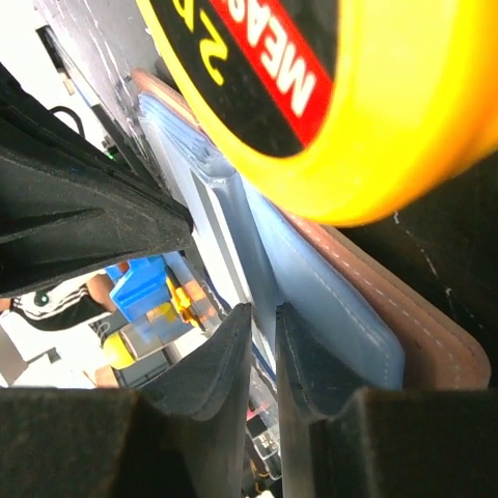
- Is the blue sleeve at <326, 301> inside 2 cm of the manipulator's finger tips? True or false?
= False.
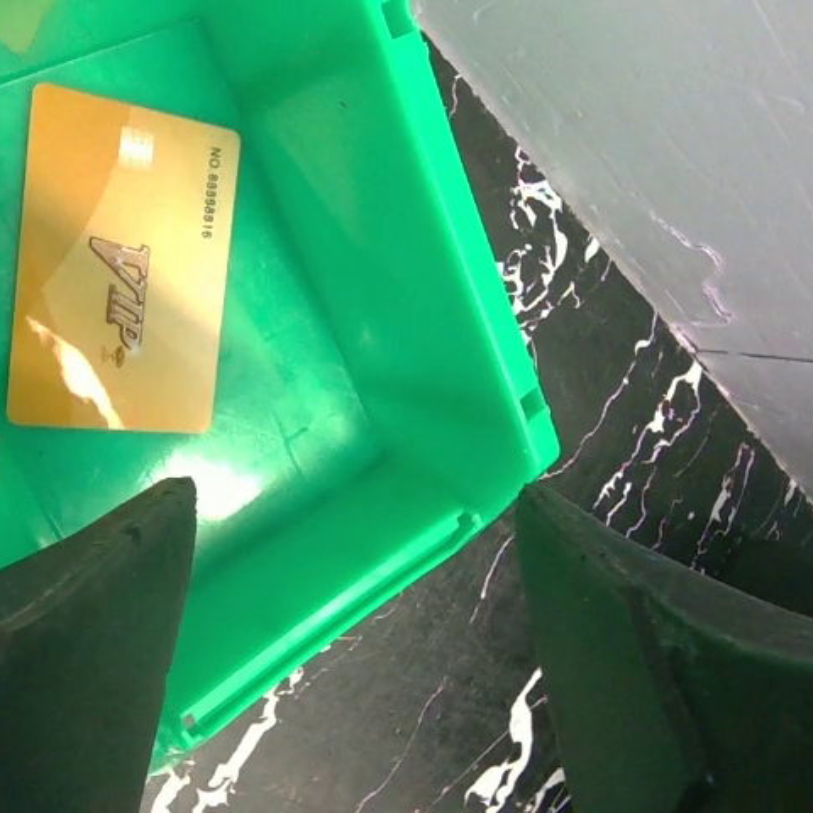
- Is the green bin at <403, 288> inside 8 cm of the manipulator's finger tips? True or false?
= True.
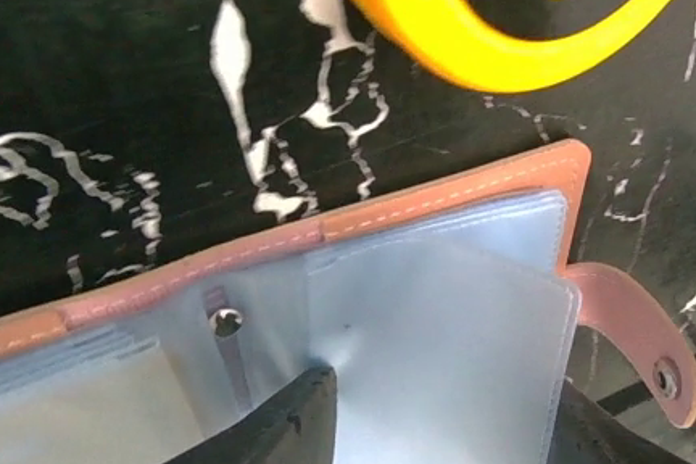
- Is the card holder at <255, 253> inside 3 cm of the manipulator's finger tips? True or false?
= False.
